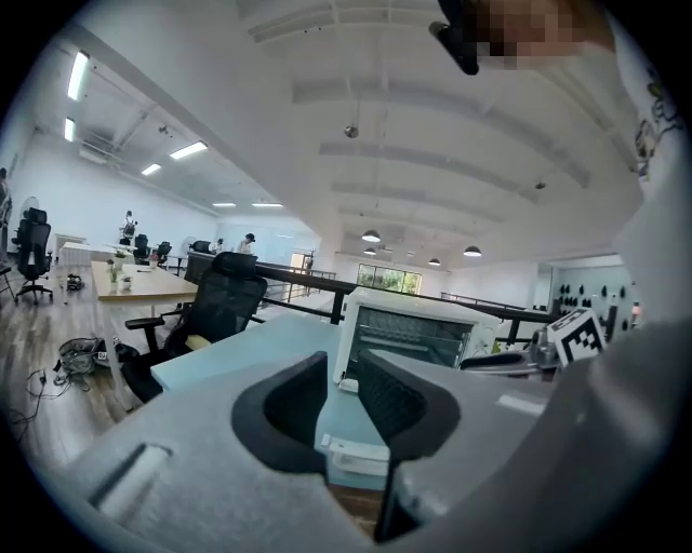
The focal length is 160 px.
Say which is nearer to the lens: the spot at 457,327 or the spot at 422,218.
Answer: spot at 457,327
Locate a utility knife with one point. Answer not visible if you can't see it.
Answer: not visible
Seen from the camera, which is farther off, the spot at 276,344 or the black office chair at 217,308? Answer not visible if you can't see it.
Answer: black office chair at 217,308
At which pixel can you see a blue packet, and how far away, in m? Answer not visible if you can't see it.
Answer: not visible
